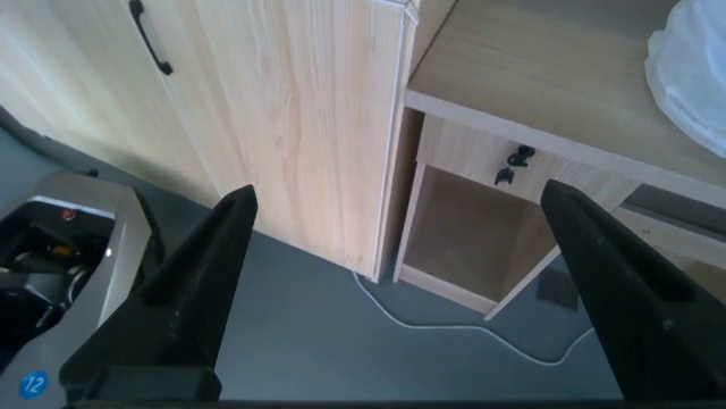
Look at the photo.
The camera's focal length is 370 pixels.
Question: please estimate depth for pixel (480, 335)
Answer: 99.2 cm

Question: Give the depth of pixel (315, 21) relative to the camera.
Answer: 43.0 cm

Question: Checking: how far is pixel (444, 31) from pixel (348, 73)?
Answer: 17.1 cm

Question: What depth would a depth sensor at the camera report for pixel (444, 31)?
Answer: 53.1 cm

